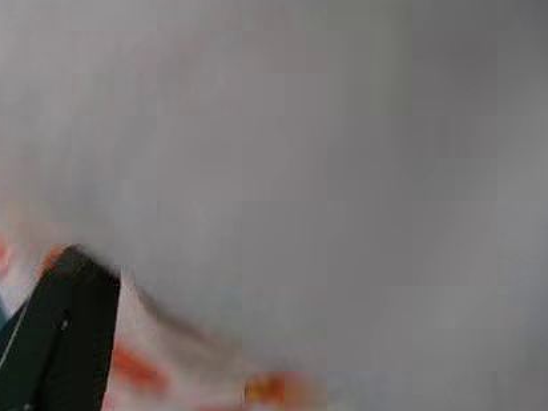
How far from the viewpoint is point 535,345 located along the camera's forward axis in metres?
0.087

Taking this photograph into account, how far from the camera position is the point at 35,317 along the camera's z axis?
0.081 m

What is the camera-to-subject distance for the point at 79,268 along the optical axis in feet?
0.292

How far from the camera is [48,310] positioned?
0.083m
